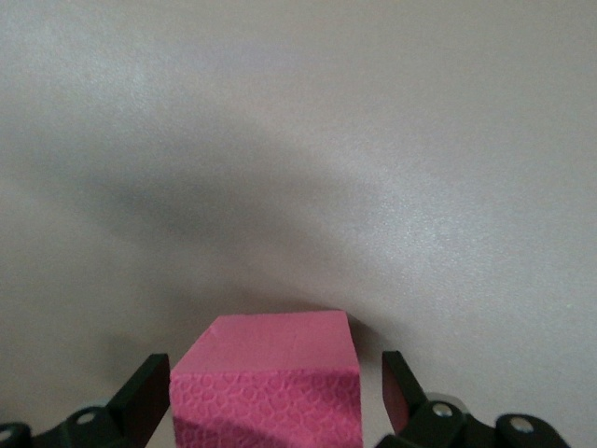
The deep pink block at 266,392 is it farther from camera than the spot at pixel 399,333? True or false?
False.

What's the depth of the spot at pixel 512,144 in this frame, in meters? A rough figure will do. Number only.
0.16

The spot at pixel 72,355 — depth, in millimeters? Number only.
175

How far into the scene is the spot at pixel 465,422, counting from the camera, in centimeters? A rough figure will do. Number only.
10

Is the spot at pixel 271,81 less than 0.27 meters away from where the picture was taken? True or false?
True.

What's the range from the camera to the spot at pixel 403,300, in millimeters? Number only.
169

